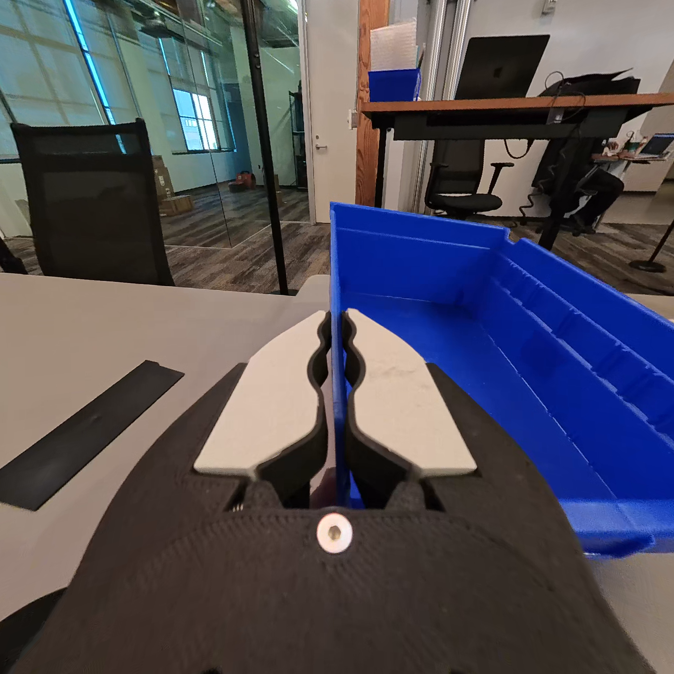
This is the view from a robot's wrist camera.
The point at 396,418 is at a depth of 7.4 cm.
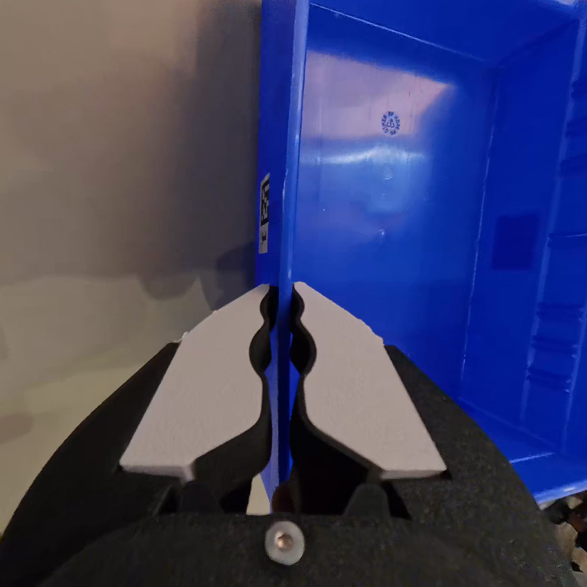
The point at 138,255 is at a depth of 18.5 cm.
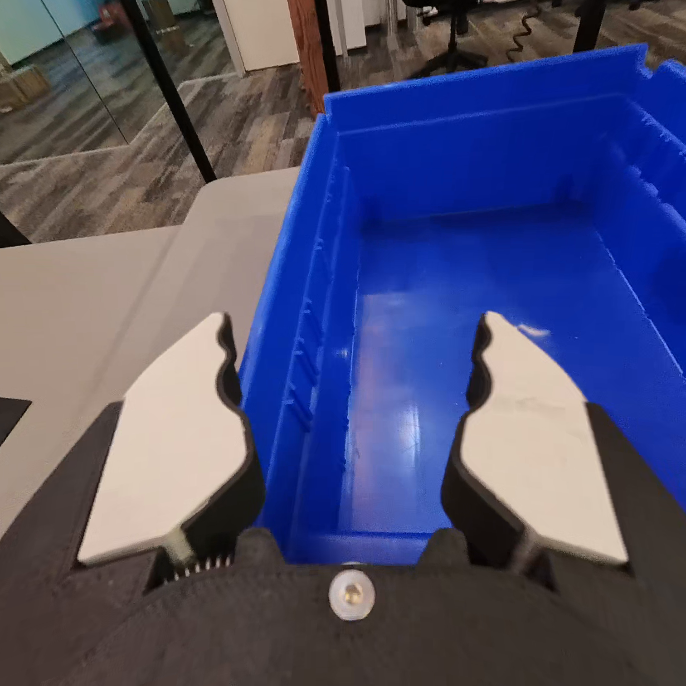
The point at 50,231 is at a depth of 200.9 cm.
